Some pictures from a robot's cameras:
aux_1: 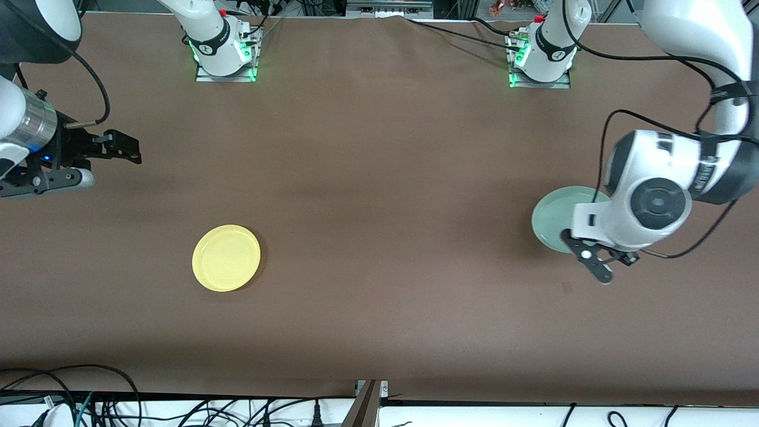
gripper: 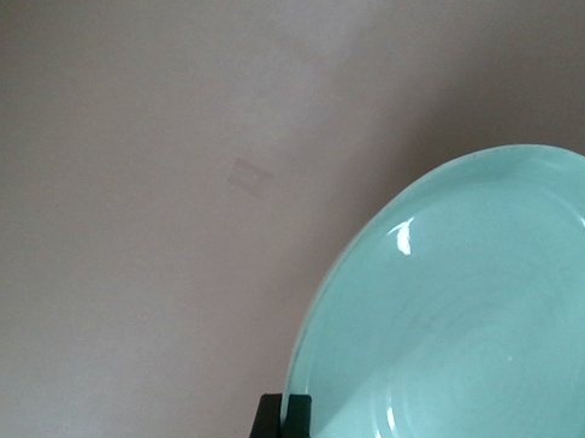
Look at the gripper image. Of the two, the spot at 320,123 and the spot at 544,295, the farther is the spot at 320,123.
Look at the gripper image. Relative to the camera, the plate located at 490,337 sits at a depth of 7.0 inches.
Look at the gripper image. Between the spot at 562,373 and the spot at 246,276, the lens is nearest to the spot at 562,373.
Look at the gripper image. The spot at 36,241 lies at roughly 15.7 inches from the camera.
